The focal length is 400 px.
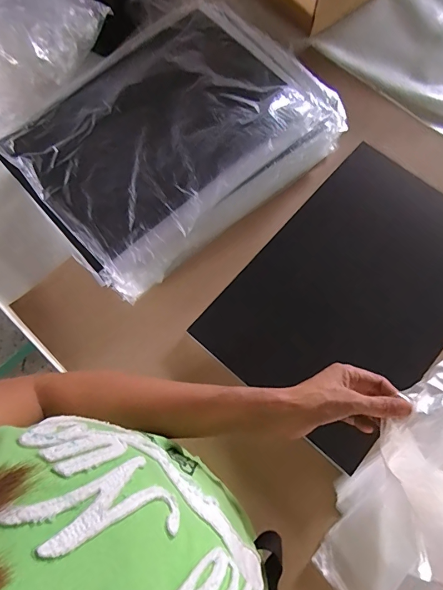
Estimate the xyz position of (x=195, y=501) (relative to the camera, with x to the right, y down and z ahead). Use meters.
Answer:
(-0.018, 0.148, 0.281)

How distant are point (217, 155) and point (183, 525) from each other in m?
0.411

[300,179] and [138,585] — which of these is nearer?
[138,585]

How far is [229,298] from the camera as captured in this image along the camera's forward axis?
1.693 feet

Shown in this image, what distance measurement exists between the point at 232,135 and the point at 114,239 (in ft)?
0.668

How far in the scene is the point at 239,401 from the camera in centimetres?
35.5

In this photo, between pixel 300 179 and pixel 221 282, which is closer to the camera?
pixel 221 282

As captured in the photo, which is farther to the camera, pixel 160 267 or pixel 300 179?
pixel 300 179

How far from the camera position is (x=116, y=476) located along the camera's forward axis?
0.217 meters

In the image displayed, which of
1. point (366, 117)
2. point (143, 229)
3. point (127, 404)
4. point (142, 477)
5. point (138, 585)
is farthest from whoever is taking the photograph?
point (366, 117)

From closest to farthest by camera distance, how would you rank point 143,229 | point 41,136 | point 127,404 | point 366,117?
point 127,404, point 143,229, point 41,136, point 366,117

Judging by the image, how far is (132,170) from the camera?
0.520 metres

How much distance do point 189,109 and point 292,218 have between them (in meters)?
0.203

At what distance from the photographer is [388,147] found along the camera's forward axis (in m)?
0.591

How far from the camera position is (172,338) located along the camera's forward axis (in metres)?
0.509

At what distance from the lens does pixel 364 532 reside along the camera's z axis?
440mm

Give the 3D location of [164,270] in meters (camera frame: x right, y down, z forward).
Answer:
(-0.075, -0.032, 0.522)

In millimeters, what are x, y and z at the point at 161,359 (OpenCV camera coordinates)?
(-77, 83, 509)

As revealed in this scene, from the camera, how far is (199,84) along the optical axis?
1.801 feet

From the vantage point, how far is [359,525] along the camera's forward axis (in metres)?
0.445

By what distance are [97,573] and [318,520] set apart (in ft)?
1.087

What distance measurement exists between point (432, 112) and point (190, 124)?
0.394m

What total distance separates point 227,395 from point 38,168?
0.397 m
